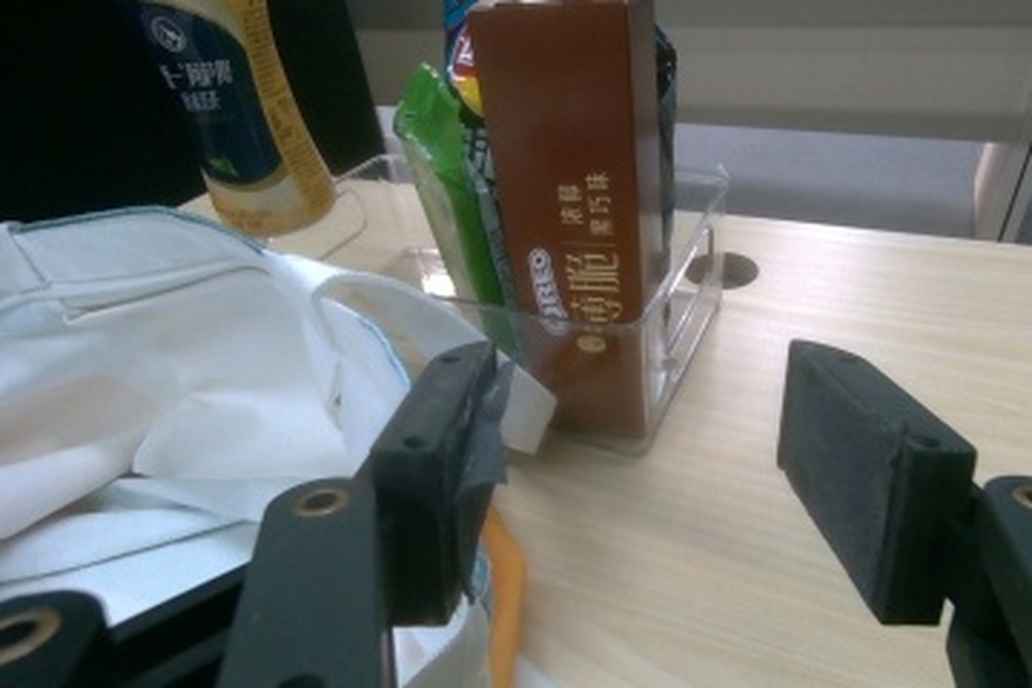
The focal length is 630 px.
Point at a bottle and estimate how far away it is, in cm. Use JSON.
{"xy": [270, 184], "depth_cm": 29.4}
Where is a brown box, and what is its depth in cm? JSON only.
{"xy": [566, 53], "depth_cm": 19.8}
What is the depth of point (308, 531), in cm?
6.1
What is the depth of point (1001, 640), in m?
0.063
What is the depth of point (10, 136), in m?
1.056
